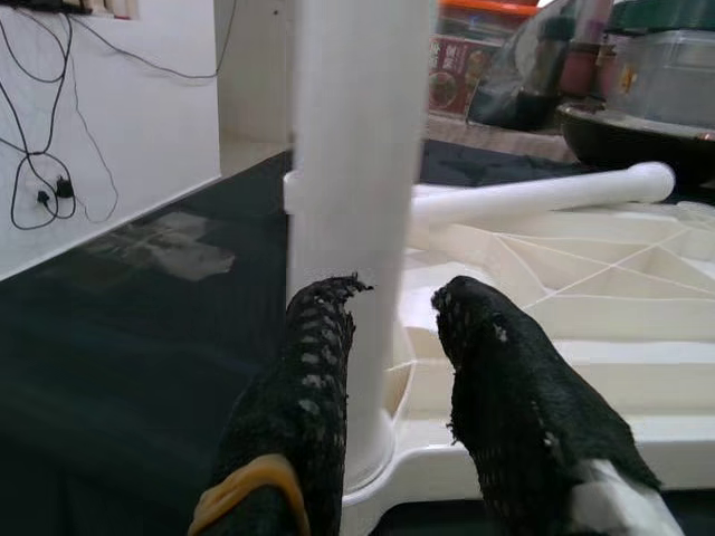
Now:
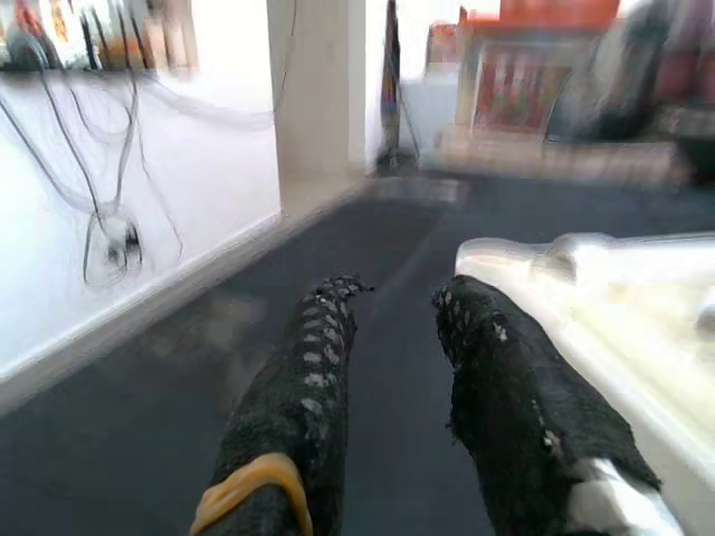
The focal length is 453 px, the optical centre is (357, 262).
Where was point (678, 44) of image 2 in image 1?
[582, 42]
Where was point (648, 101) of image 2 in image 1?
[554, 93]
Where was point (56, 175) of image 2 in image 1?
out of view
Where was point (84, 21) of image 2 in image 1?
out of view
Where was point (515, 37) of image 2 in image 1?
[447, 21]
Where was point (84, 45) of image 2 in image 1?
out of view
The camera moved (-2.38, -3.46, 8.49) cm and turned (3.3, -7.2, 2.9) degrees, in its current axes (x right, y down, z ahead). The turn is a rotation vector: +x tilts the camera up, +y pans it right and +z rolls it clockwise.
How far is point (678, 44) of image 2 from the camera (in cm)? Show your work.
Match in image 1: (582, 42)
Lens distortion: small
Corrected for the turn = (582, 42) rotated by (-3.3, 7.2, -2.9) degrees = (639, 46)
Parallax in x = 639 - 678 = -39 px
Pixels from centre = 639 - 357 = 282 px
Depth = (focal length · move right - pixels from centre · move ahead) / parallax = (453 · (-2.38) - 282 · 8.49) / (-39) = (-1078.14 - 2394.18) / (-39) = -3472.32 / (-39) = 89.0 cm
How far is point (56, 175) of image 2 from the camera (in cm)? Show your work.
Match in image 1: out of view, so can't triangulate
Depth by eye ≈ 114.4 cm
